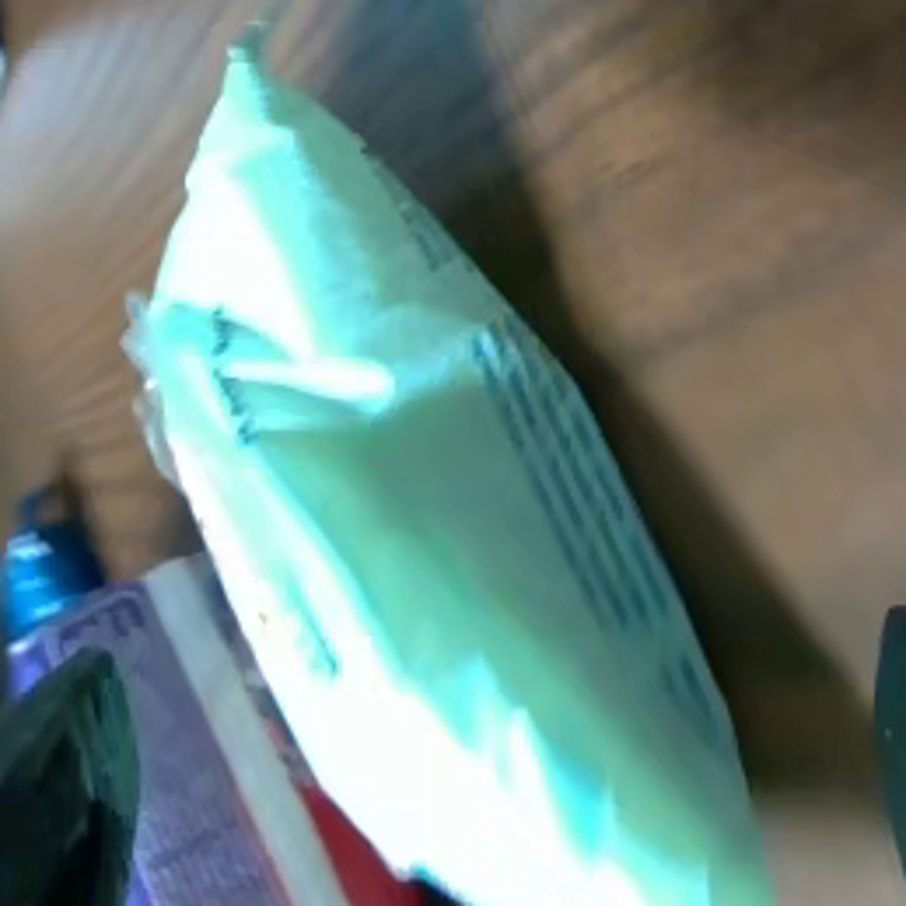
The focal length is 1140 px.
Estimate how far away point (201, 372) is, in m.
0.133
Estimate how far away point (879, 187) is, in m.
0.098
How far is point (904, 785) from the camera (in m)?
0.090
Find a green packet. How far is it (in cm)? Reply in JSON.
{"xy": [379, 442], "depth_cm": 12.5}
